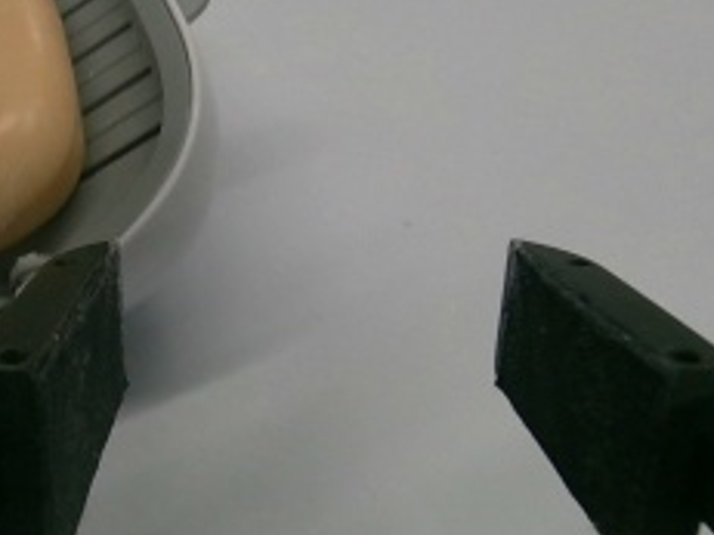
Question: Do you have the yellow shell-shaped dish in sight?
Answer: No.

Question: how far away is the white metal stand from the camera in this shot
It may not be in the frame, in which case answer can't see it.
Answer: can't see it

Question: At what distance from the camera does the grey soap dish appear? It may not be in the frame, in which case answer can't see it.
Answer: ~13 centimetres.

